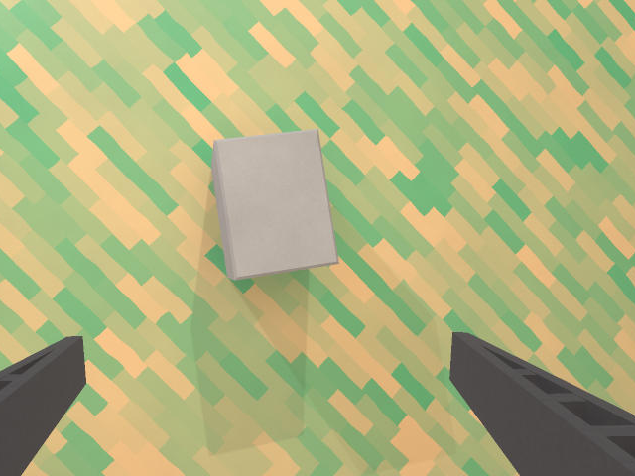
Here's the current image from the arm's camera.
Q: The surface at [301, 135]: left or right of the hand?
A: right
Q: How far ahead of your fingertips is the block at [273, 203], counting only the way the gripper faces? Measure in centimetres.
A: roughly 10.4 centimeters
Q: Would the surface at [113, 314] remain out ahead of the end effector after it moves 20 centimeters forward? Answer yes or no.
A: no
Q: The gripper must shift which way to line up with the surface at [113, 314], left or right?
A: left
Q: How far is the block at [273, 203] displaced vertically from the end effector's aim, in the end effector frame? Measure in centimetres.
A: up by 3.1 centimeters
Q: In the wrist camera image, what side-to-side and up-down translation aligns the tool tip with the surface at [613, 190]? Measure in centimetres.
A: right by 24.1 centimeters and up by 3.0 centimeters
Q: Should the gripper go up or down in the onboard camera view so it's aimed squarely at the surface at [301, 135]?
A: up
